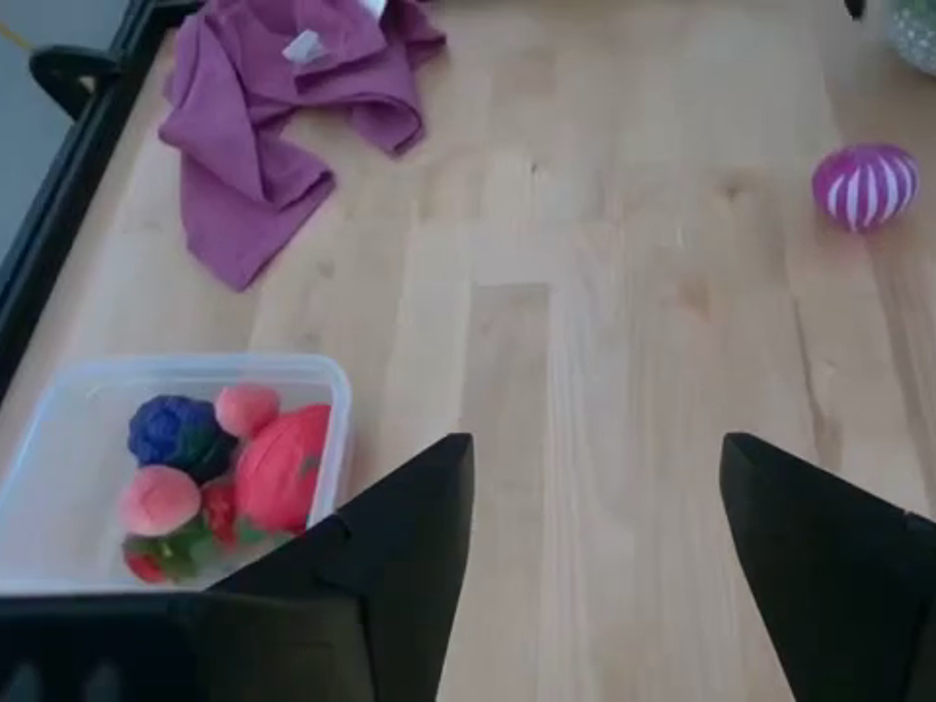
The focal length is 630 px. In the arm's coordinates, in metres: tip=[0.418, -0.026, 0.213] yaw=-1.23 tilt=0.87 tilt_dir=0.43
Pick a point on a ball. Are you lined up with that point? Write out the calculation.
Ball: pixel (866, 174)
Where the gripper would land if lowered vertically: (619, 625)
Error right in the picture ≈ 0.146 m
Error up in the picture ≈ 0.211 m
Picture right, in the arm's axes = (cos(yaw), sin(yaw)) = (cos(-1.23), sin(-1.23)) = (0.334, -0.942)
Picture up, in the arm's axes = (-sin(yaw), cos(yaw)) = (0.942, 0.334)
Move = error right × picture right + error up × picture up = 0.146 × (0.334, -0.942) + 0.211 × (0.942, 0.334) = (0.248, -0.067) m
New position = tip + move = (0.418, -0.026) + (0.248, -0.067) = (0.666, -0.093) m
Distance to move = √(0.248² + (-0.067)²) = 0.257 m
Lined up (within 0.02 m)? 0.257 ≥ 0.02, so no
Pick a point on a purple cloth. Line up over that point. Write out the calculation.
Purple cloth: pixel (256, 184)
Where the gripper would land if lowered vertically: (619, 625)
Error right in the picture ≈ -0.229 m
Error up in the picture ≈ 0.281 m
Picture right, in the arm's axes = (cos(yaw), sin(yaw)) = (cos(-1.23), sin(-1.23)) = (0.334, -0.942)
Picture up, in the arm's axes = (-sin(yaw), cos(yaw)) = (0.942, 0.334)
Move = error right × picture right + error up × picture up = -0.229 × (0.334, -0.942) + 0.281 × (0.942, 0.334) = (0.188, 0.310) m
New position = tip + move = (0.418, -0.026) + (0.188, 0.310) = (0.606, 0.284) m
Distance to move = √(0.188² + 0.310²) = 0.363 m
Already lined up (within 0.02 m)? 0.363 ≥ 0.02, so no
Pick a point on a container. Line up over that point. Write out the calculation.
Container: pixel (53, 537)
Where the gripper would land if lowered vertically: (619, 625)
Error right in the picture ≈ -0.289 m
Error up in the picture ≈ 0.044 m
Picture right, in the arm's axes = (cos(yaw), sin(yaw)) = (cos(-1.23), sin(-1.23)) = (0.334, -0.942)
Picture up, in the arm's axes = (-sin(yaw), cos(yaw)) = (0.942, 0.334)
Move = error right × picture right + error up × picture up = -0.289 × (0.334, -0.942) + 0.044 × (0.942, 0.334) = (-0.055, 0.287) m
New position = tip + move = (0.418, -0.026) + (-0.055, 0.287) = (0.363, 0.261) m
Distance to move = √((-0.055)² + 0.287²) = 0.292 m
Already lined up (within 0.02 m)? 0.292 ≥ 0.02, so no
